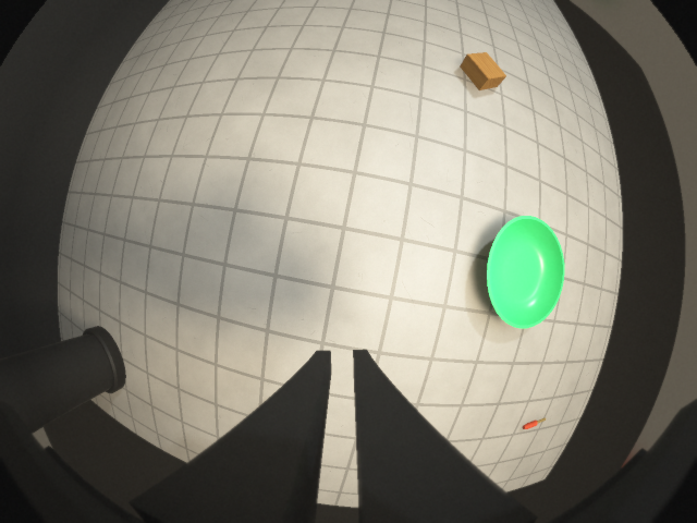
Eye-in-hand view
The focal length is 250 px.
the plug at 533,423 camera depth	19.6 cm
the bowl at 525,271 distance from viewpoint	19.8 cm
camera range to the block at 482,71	17.8 cm
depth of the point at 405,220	20.1 cm
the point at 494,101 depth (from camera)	20.2 cm
